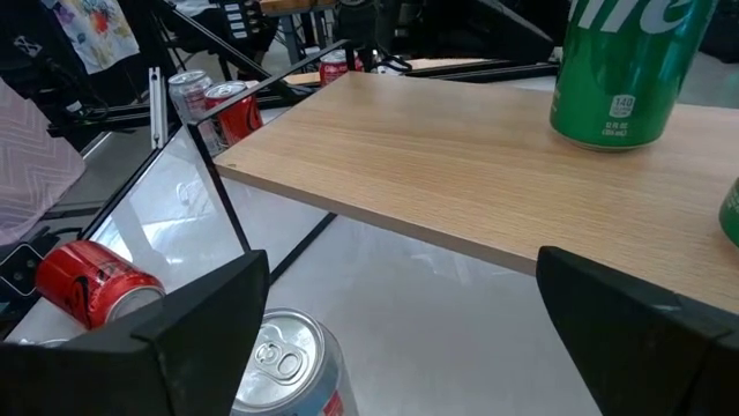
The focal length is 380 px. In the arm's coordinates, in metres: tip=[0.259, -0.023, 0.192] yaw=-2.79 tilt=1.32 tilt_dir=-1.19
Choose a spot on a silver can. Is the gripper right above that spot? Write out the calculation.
Silver can: at (296, 385)
Where the gripper would land: (413, 372)
Offset right in the picture ≈ -0.052 m
Offset up in the picture ≈ 0.012 m (measured parallel to the ground, though from here the point appears below the landing spot)
Picture right, in the arm's axes = (cos(yaw), sin(yaw)) = (cos(-2.79), sin(-2.79)) = (-0.939, -0.344)
Picture up, in the arm's axes = (-sin(yaw), cos(yaw)) = (0.344, -0.939)
Move = offset right * picture right + offset up * picture up = -0.052 * (-0.939, -0.344) + 0.012 * (0.344, -0.939) = (0.053, 0.007) m
New position = tip + move = (0.259, -0.023) + (0.053, 0.007) = (0.312, -0.016) m
Length of the move = sqrt(0.053^2 + 0.007^2) = 0.053 m
Lined up (within 0.02 m)? 0.053 >= 0.02, so no
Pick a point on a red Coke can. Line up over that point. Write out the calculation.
Red Coke can: at (90, 282)
Where the gripper would land: (413, 372)
Offset right in the picture ≈ -0.262 m
Offset up in the picture ≈ 0.141 m
Picture right, in the arm's axes = (cos(yaw), sin(yaw)) = (cos(-2.79), sin(-2.79)) = (-0.939, -0.344)
Picture up, in the arm's axes = (-sin(yaw), cos(yaw)) = (0.344, -0.939)
Move = offset right * picture right + offset up * picture up = -0.262 * (-0.939, -0.344) + 0.141 * (0.344, -0.939) = (0.295, -0.042) m
New position = tip + move = (0.259, -0.023) + (0.295, -0.042) = (0.554, -0.065) m
Length of the move = sqrt(0.295^2 + (-0.042)^2) = 0.298 m
Lined up before the move (within 0.02 m)? 0.298 >= 0.02, so no
